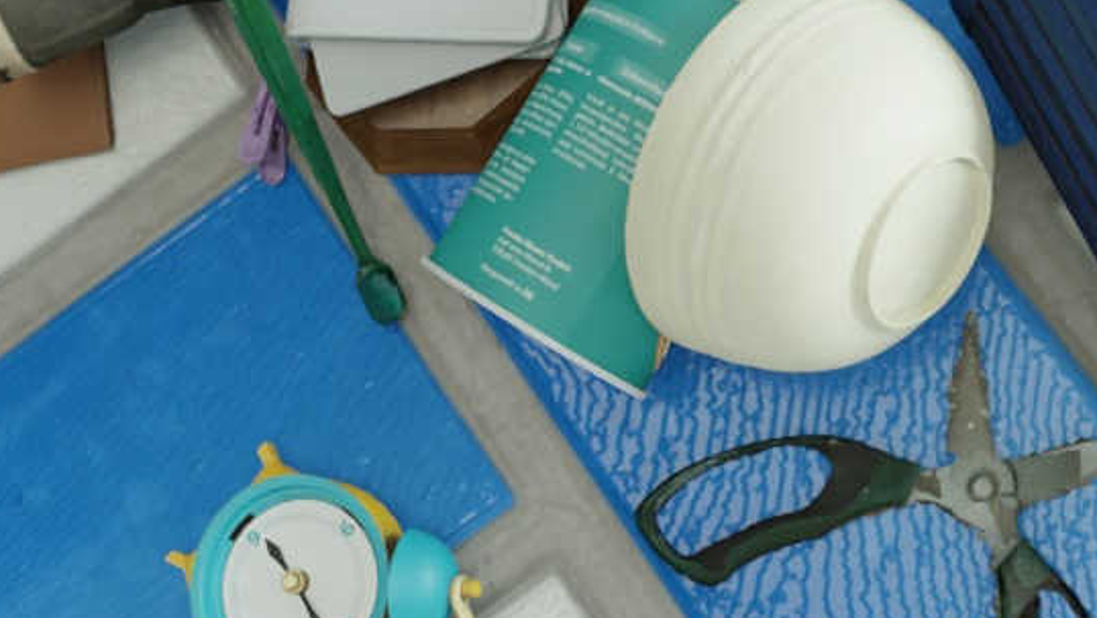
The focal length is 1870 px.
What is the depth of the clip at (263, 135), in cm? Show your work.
Opposite edges: (263, 86), (263, 183)
Physical size: about 4.1 cm
Size in the image = 183 - 86 = 97 px
Distance = focal length * physical size / size in the image = 1870 * 4.1 / 97 = 79.0 cm
